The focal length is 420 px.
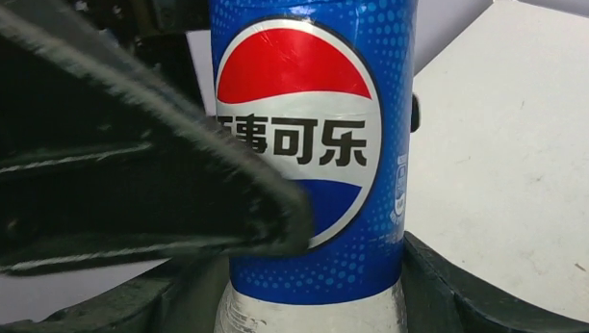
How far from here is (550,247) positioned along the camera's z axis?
45.8cm

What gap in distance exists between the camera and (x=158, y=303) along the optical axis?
8.2cm

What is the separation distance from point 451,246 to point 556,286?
12.4 centimetres

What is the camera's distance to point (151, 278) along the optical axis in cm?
9.8

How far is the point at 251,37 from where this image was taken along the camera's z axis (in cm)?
9.5

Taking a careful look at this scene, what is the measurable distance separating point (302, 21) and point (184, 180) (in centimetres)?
4.2

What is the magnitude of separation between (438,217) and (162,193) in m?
0.51

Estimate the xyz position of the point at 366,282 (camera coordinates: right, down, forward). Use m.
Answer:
(0.018, 0.029, 0.103)

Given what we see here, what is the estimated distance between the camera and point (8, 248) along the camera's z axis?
0.10m

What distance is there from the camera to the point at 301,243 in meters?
0.08

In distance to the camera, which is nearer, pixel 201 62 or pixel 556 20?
pixel 201 62

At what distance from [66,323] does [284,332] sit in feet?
0.17

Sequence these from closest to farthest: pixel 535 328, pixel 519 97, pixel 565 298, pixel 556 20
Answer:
pixel 535 328, pixel 565 298, pixel 519 97, pixel 556 20

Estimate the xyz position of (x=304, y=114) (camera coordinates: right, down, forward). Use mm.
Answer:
(2, -12, 94)

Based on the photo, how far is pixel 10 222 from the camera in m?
0.10

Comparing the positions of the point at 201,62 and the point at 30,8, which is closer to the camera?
the point at 30,8

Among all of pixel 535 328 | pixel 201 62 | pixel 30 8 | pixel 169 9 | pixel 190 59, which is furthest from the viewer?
pixel 201 62

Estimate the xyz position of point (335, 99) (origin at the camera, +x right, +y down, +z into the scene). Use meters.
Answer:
(0.009, -0.015, 0.093)

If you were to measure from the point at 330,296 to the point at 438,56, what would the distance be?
0.71 m

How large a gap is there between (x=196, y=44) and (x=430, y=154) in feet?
1.18

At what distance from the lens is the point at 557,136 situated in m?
0.54

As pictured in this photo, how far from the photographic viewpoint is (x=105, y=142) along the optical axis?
8.7cm

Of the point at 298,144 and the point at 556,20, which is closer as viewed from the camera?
the point at 298,144
